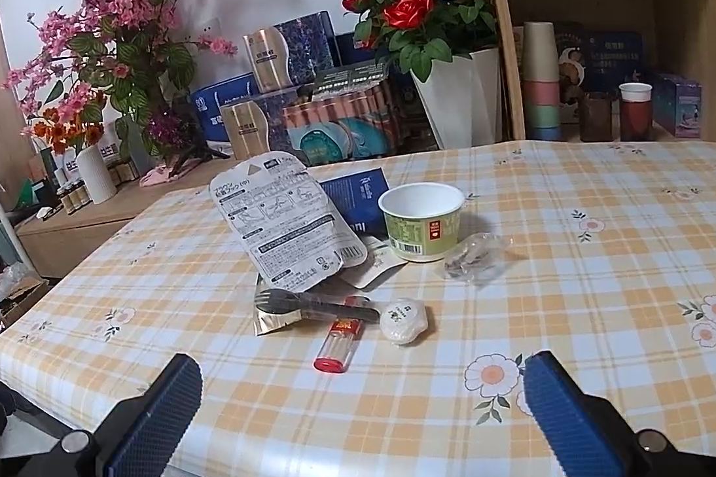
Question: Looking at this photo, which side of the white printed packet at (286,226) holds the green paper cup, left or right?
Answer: right

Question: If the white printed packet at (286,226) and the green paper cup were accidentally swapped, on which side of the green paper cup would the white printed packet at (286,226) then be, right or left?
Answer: right

